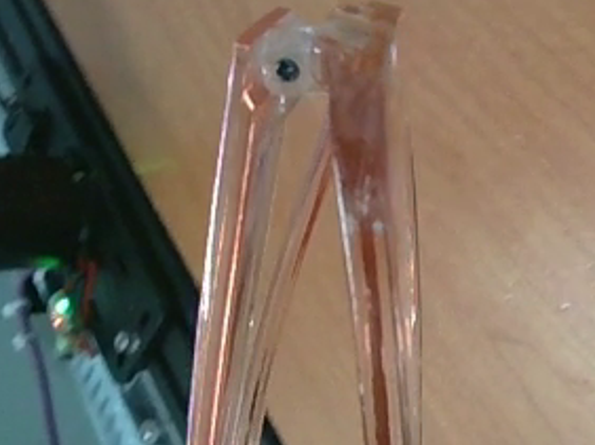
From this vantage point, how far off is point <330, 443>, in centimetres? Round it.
Around 35 centimetres.
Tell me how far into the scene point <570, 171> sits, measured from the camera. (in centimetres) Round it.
Depth: 26 centimetres.
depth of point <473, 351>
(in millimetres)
Depth: 289 millimetres.
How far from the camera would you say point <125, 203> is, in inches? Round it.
The depth is 18 inches.
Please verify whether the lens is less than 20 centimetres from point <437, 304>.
No.
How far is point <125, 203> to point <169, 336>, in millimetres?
~77 millimetres
